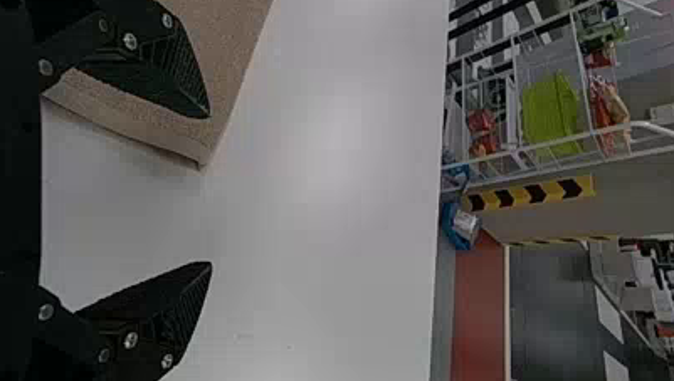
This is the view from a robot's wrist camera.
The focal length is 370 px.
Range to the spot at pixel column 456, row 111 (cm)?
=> About 241cm.
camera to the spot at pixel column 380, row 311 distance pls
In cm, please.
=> About 46cm.
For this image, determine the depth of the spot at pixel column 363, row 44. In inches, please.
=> About 22in.
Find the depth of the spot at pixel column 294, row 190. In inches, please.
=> About 16in.
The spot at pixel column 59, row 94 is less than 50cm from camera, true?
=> Yes.
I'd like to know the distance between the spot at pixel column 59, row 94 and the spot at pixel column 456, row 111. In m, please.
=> About 2.42m.
